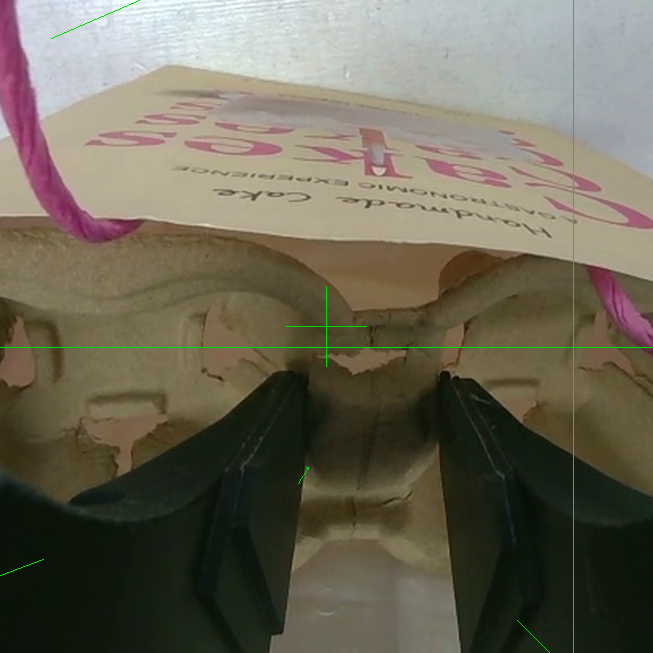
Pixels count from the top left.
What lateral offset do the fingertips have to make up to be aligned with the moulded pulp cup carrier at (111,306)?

left: 4.2 centimeters

